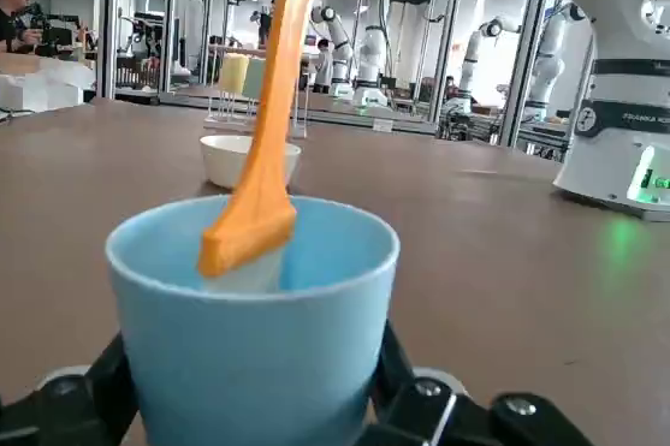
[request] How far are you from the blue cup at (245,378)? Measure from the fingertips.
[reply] 6.0 cm
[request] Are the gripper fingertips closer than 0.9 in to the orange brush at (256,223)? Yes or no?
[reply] No
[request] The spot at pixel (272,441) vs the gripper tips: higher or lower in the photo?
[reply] Lower
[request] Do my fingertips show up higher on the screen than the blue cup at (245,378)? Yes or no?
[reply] Yes
